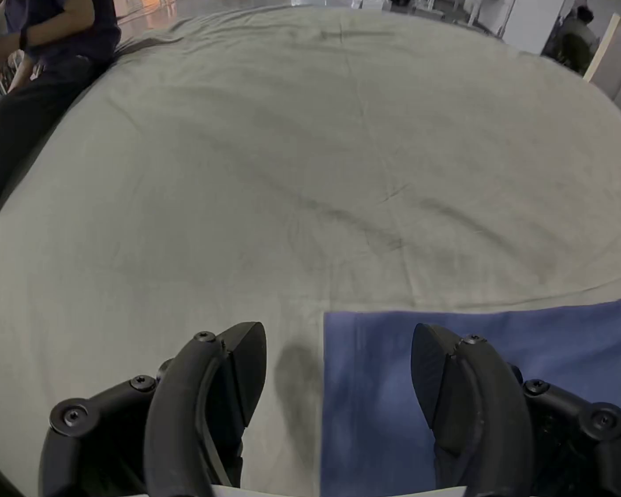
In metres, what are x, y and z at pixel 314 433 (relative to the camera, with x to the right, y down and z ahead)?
(-0.001, 0.093, 0.106)

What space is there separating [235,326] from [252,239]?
0.196ft

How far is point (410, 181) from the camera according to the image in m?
0.172

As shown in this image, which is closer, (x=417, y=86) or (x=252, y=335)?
(x=252, y=335)

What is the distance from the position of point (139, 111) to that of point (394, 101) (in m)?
0.307

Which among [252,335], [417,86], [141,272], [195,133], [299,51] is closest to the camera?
[252,335]

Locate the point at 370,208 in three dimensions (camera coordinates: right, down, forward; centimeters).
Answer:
(4.0, -2.6, 16.3)

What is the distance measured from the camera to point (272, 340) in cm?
12.9

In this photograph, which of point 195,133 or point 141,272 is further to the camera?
point 195,133

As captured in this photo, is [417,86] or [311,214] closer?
[311,214]

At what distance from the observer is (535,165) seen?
0.182 m

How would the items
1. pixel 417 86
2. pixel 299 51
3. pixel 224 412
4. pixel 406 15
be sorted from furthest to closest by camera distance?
pixel 406 15 > pixel 299 51 > pixel 417 86 > pixel 224 412

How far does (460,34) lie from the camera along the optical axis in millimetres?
387

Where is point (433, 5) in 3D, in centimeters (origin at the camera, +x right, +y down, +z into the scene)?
(185.3, -379.8, 230.8)

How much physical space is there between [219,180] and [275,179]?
44mm

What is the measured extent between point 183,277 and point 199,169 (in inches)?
3.53

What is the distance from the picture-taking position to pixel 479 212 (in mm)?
158

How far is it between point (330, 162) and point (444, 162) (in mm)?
98

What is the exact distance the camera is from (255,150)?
0.191 m

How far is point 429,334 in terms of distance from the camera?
10.0 cm

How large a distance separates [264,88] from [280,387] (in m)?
0.273

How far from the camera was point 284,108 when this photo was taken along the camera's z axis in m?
0.217

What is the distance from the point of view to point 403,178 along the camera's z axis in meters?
0.174
